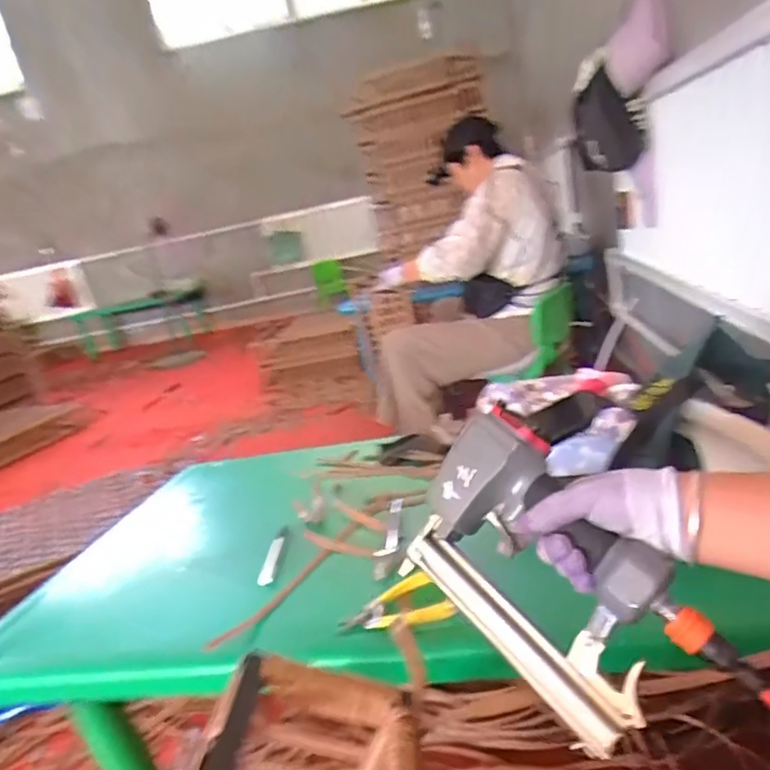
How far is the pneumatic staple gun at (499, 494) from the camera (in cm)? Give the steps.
Edge pixels: (429, 489), (644, 722)
Actual span: about 24.7 cm
Apparent span = sqrt((644 - 429)^2 + (722 - 489)^2) = 317 px
Focal length: about 600 px
Depth = focal length * actual span / apparent span = 600 * 24.7 / 317 = 46.8 cm
